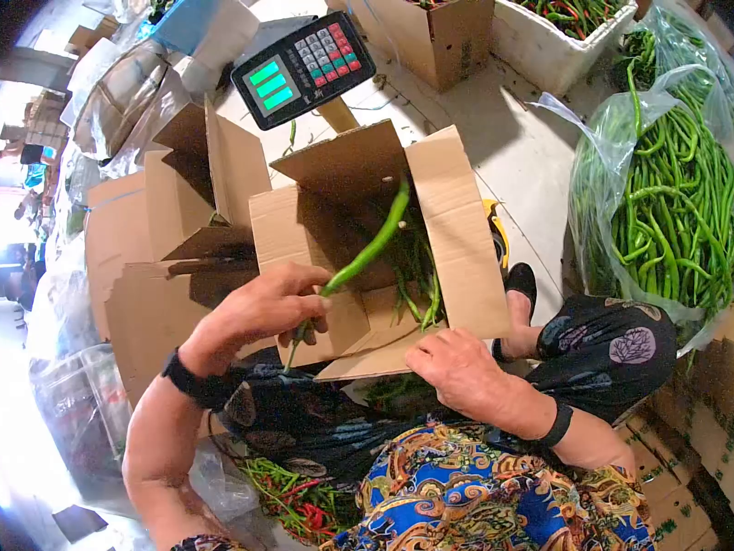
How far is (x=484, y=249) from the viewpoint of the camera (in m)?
0.324

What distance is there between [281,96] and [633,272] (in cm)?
66.9

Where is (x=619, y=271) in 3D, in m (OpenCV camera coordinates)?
(0.388, -0.009, 0.304)

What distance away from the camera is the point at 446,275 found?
360 mm

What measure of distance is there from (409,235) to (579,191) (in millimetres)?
359

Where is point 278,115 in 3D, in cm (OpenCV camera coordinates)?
(-16.5, -29.5, 44.1)

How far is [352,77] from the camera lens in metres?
0.401

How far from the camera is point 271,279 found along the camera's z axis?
0.808 feet

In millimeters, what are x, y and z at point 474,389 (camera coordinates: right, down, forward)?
(108, 116, 253)

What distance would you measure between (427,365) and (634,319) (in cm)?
25.9

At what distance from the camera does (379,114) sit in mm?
687

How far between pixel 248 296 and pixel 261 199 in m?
0.254

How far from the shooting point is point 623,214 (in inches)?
12.22

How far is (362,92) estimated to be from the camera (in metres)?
0.701

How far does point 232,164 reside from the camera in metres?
0.602

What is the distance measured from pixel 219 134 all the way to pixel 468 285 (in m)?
0.641

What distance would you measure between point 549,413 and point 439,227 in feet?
0.871

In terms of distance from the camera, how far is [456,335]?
309 millimetres
